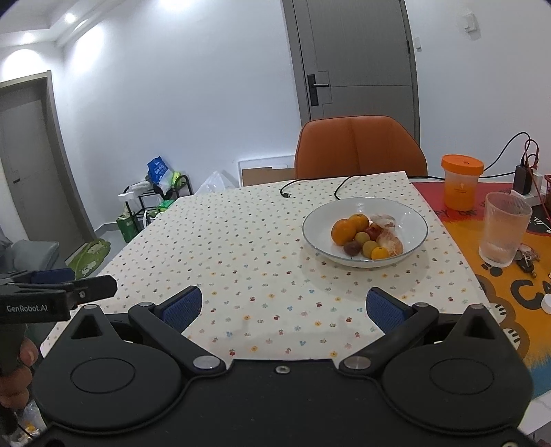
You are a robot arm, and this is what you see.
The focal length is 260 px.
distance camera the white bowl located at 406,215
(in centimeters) 42.6cm.
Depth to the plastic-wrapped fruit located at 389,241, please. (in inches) 14.7in.
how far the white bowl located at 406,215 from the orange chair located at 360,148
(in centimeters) 50.6cm.
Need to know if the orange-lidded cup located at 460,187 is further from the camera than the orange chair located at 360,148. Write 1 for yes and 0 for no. 0
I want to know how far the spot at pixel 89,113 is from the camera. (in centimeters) 184.9cm.
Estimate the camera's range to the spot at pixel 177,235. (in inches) 21.8in.
